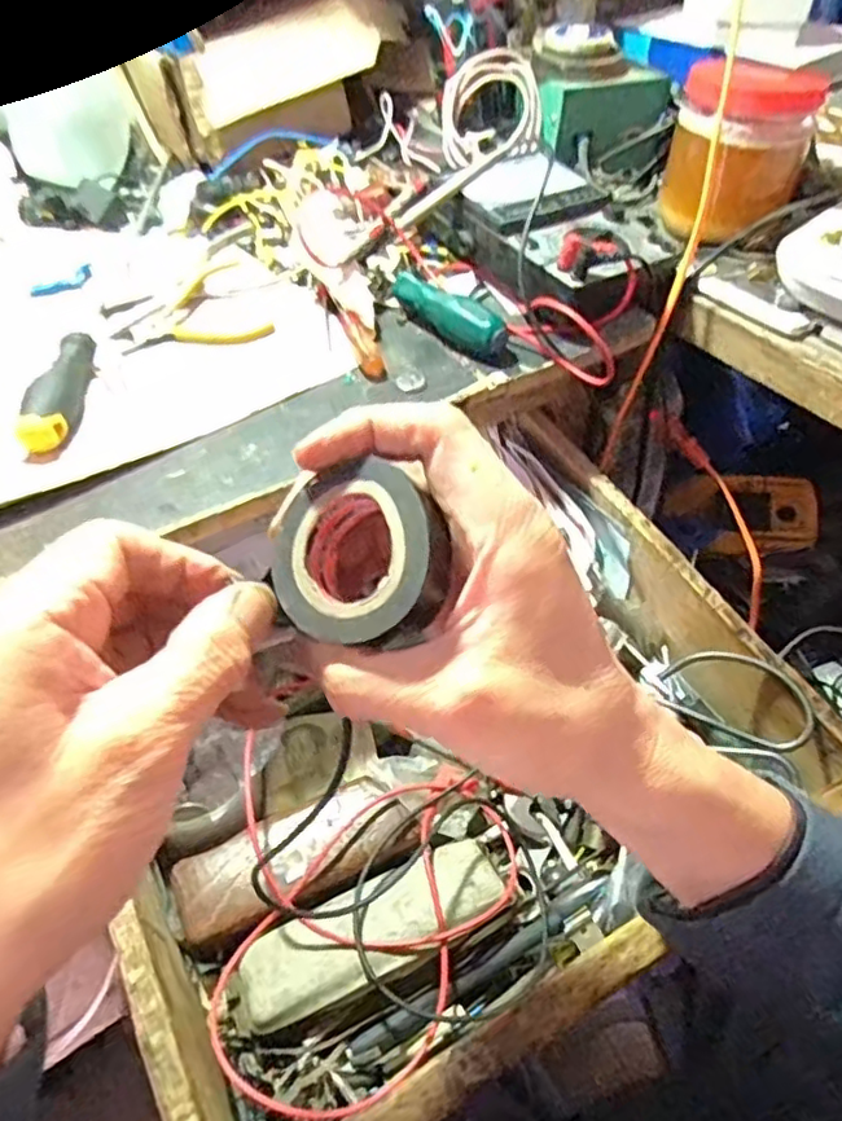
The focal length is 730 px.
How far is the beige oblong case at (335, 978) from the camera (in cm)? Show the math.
Edges: (237, 1008), (501, 877)
True size ≈ 16.5 cm
Apparent size = √((501 − 237)² + (1008 − 877)²) = 295 px
Depth = focal length × true size ÷ apparent size = 730 × 16.5 ÷ 295 = 40.8 cm
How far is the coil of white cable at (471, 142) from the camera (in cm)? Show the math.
Edges: (481, 51), (482, 164)
True size ≈ 9.7 cm
Apparent size = √((482 − 481)² + (164 − 51)²) = 113 px
Depth = focal length × true size ÷ apparent size = 730 × 9.7 ÷ 113 = 62.7 cm
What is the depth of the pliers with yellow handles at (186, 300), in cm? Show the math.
Edges: (112, 335), (240, 267)
True size ≈ 10.1 cm
Apparent size = √((240 − 112)² + (335 − 267)²) = 145 px
Depth = focal length × true size ÷ apparent size = 730 × 10.1 ÷ 145 = 50.8 cm
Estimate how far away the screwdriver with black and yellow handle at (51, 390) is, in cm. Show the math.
Edges: (74, 332), (38, 459)
True size ≈ 8.0 cm
Apparent size = √((74 − 38)² + (459 − 332)²) = 132 px
Depth = focal length × true size ÷ apparent size = 730 × 8.0 ÷ 132 = 44.2 cm
